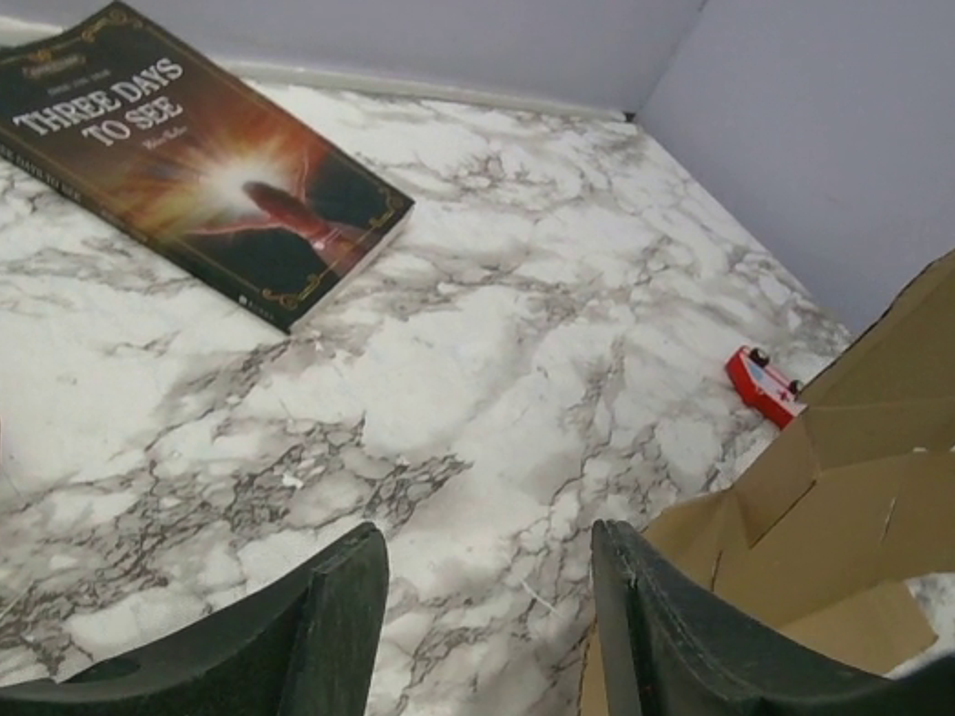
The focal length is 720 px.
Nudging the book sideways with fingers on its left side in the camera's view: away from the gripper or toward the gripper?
Toward the gripper

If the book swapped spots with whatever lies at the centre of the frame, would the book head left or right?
Right

